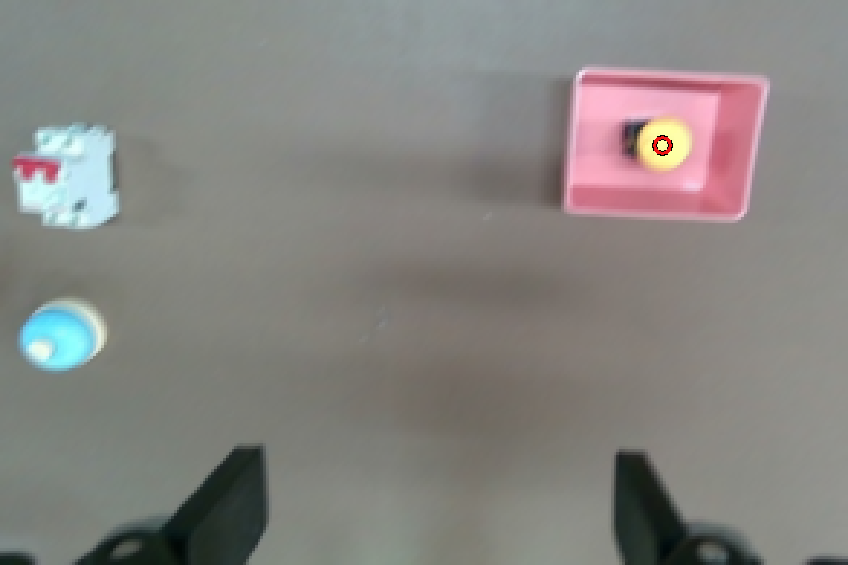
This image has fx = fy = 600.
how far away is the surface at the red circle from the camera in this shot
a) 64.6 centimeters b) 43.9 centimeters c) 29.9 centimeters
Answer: b)
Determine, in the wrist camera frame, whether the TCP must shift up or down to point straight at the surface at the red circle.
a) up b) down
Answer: a)
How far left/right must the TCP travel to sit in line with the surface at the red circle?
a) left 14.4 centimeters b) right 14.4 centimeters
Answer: b)
